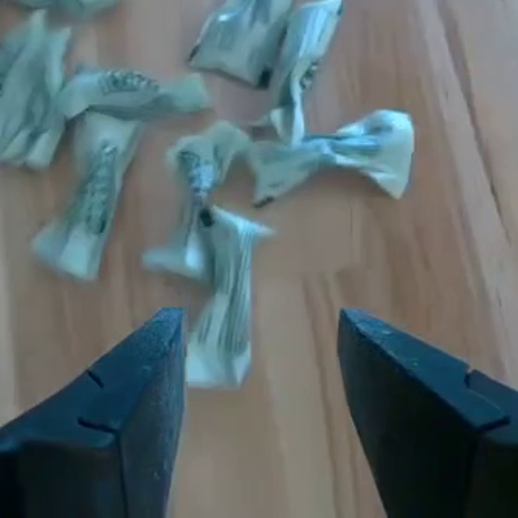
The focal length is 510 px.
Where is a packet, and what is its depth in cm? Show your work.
Pixel: (369, 148)
Edge pixels: (248, 162), (411, 153)
Size in the image = sqrt((411 - 248)**2 + (162 - 153)**2) = 163 px
Actual size ~ 5.5 cm
Depth = focal length * actual size / size in the image = 510 * 5.5 / 163 = 17.2 cm
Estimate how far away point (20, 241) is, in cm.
18.5
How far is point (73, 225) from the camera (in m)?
0.18
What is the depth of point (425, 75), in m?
0.18
